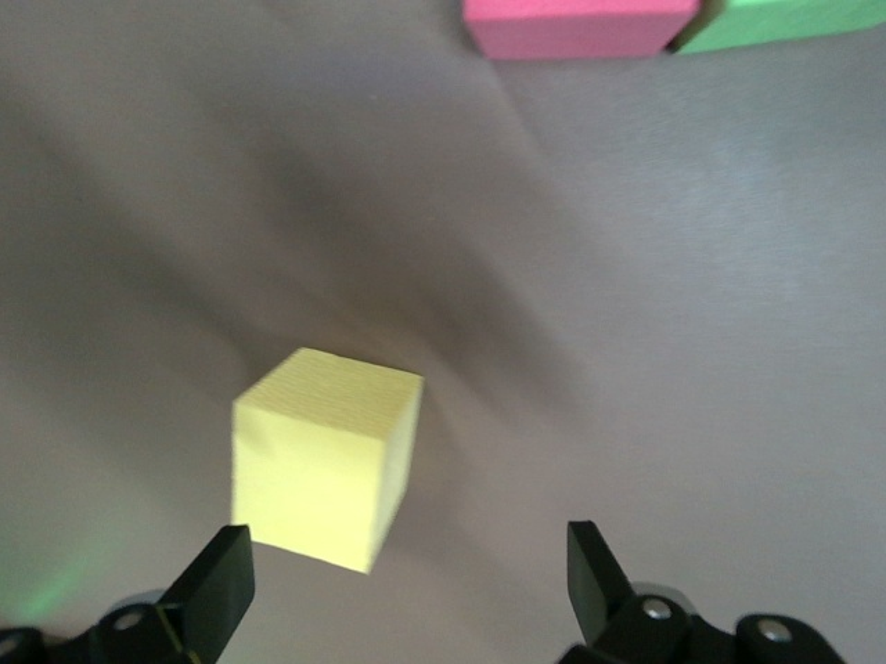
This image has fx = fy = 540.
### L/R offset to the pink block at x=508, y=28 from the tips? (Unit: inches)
Right by 1.1 inches.

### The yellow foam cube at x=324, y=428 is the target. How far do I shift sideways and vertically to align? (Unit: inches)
Left by 1.3 inches and up by 0.9 inches.

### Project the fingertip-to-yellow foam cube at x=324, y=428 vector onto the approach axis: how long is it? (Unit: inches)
1.3 inches.

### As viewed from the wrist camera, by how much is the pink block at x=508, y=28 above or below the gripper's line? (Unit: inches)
Up by 5.8 inches.

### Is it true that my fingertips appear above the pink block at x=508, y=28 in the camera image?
No.

